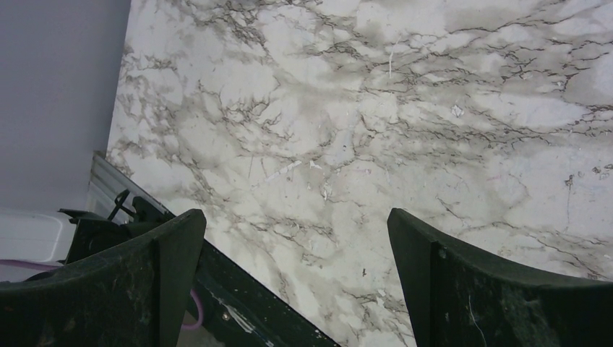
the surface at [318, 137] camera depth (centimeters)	35.8
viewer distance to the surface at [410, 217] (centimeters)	12.7
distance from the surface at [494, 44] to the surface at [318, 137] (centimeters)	18.7
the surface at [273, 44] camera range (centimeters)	39.1
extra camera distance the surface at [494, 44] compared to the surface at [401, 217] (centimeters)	13.0
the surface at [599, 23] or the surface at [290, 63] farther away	surface at [290, 63]
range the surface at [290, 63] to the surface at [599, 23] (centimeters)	27.9
